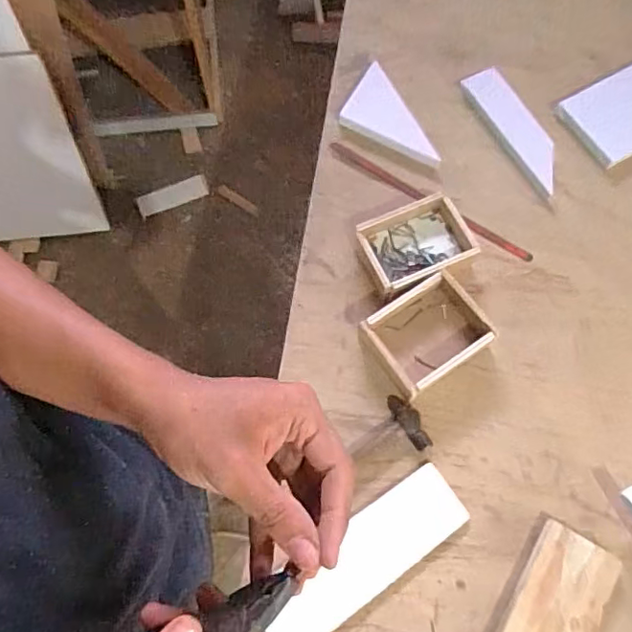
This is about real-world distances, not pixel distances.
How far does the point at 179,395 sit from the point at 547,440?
1.556ft

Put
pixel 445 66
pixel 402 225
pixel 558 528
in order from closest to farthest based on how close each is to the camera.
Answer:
pixel 558 528
pixel 402 225
pixel 445 66

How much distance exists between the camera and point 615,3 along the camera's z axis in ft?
2.617

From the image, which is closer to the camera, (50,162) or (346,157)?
(346,157)

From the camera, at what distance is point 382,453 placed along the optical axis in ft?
2.020

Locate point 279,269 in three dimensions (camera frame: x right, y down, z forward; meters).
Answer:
(-0.104, -0.136, 1.599)

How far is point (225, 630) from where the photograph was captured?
285 mm

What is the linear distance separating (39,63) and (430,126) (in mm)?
965

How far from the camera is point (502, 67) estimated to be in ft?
2.570

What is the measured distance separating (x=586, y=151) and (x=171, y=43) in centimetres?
126.0

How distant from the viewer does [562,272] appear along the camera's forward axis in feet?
2.267

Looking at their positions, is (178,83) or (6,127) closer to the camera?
(6,127)

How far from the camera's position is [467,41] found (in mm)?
789

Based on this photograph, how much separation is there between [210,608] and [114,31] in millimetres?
1570

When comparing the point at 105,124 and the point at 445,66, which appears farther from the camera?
the point at 105,124

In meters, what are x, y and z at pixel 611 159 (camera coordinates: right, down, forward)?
(0.409, -0.217, 0.744)

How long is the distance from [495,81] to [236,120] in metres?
1.099

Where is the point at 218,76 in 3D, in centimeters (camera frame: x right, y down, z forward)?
(-28.5, -71.2, 164.1)

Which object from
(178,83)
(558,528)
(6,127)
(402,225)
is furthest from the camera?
(178,83)

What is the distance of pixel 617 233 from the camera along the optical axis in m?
0.711

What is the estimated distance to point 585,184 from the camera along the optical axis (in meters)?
0.734

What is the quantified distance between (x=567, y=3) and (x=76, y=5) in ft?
3.791

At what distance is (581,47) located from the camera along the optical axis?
0.792 metres
